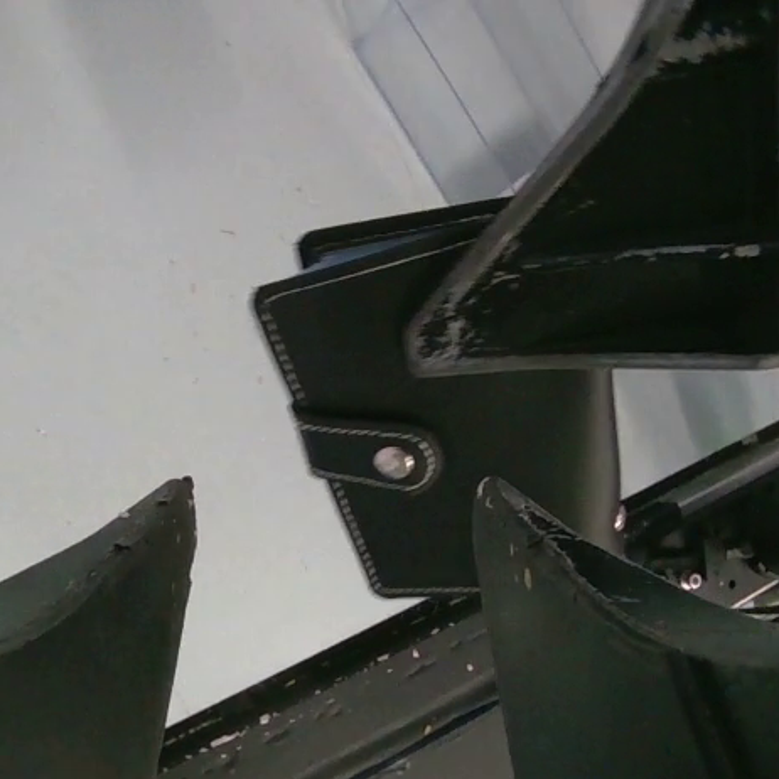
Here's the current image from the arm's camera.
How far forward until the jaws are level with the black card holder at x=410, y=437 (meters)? 0.032 m
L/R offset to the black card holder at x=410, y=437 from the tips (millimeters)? 20 mm to the right
